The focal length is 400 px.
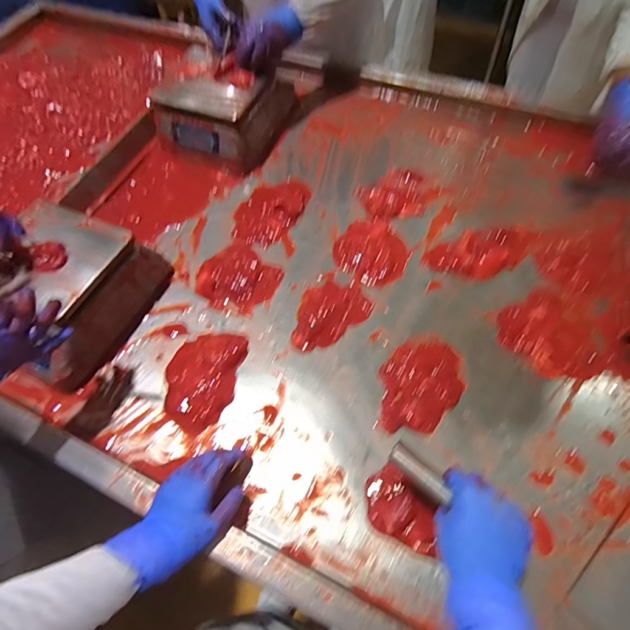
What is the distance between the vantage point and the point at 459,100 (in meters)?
0.92

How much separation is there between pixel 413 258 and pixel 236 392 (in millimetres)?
404

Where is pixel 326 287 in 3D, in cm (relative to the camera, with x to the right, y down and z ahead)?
(2.1, -5.1, 73.2)

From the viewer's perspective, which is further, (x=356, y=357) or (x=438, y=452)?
(x=356, y=357)

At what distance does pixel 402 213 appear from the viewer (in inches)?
31.59

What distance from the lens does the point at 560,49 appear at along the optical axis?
138.4cm

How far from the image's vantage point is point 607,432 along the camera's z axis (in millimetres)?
591

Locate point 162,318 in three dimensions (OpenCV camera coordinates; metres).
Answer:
(-0.276, 0.007, 0.720)

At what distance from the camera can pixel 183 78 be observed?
2.876ft

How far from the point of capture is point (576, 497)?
542 mm

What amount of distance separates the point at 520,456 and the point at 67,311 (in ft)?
2.29

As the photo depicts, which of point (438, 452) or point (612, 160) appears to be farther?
point (612, 160)

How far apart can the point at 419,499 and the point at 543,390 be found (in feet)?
0.86

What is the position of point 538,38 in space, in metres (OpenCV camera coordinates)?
(0.791, -0.981, 1.413)

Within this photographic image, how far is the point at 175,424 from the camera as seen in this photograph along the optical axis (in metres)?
0.61

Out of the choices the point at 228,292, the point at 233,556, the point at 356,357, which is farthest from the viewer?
the point at 228,292

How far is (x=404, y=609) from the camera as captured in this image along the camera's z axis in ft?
1.60

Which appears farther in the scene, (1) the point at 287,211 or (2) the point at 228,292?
(1) the point at 287,211

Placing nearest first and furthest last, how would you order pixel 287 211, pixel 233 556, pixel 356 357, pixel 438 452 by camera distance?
pixel 233 556 → pixel 438 452 → pixel 356 357 → pixel 287 211

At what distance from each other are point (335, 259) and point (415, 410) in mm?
318

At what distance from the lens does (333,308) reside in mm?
695

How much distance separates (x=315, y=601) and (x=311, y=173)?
77.6 cm

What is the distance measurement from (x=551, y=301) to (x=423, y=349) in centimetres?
24.7
